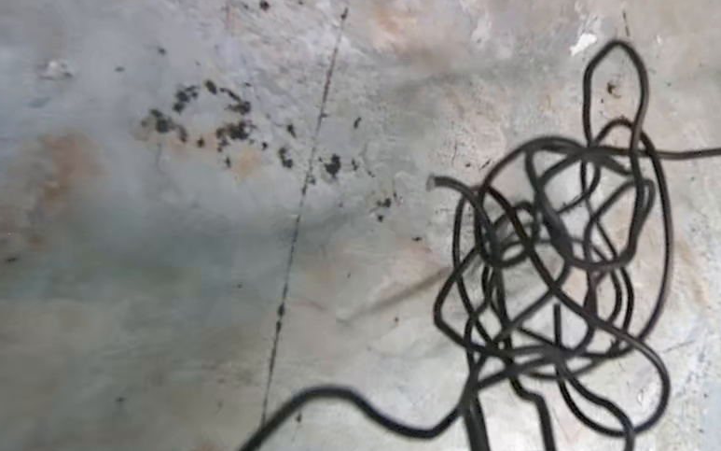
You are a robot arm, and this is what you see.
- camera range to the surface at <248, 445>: 15 centimetres
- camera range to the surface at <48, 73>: 15 centimetres
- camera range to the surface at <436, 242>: 17 centimetres
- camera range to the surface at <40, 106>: 15 centimetres
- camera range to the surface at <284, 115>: 16 centimetres
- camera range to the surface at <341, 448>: 16 centimetres
